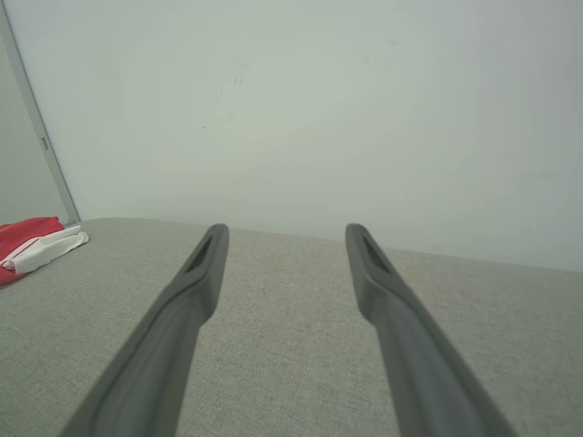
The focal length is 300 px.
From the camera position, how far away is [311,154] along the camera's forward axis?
2.013 ft

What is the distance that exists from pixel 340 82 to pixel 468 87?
0.690ft

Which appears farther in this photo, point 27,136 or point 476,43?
point 27,136

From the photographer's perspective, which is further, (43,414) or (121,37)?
(121,37)

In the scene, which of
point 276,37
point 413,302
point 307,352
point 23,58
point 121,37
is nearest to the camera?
point 413,302

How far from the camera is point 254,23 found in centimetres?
55.4

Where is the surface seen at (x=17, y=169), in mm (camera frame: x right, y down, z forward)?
(-817, -146, 831)

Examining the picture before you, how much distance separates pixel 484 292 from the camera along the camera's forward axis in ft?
1.061

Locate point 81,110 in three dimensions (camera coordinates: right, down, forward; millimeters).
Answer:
(-601, -310, 810)

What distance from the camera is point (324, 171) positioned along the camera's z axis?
0.619 m

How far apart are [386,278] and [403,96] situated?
1.694 ft

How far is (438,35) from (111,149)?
2.752 ft

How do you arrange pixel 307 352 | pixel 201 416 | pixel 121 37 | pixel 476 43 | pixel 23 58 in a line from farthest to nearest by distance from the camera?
1. pixel 23 58
2. pixel 121 37
3. pixel 476 43
4. pixel 307 352
5. pixel 201 416

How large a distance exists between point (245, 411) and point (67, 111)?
0.988 metres

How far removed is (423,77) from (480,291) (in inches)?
14.00

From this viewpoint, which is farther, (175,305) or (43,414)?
(43,414)

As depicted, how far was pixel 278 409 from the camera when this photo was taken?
0.713 feet

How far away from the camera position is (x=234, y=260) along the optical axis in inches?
16.28

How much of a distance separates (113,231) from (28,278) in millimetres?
165

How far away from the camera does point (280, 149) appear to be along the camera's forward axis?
63.6 centimetres

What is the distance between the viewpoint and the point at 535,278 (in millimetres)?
348

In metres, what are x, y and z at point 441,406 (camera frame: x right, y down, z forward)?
(0.028, 0.036, 0.056)

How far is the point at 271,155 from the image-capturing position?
0.648 metres
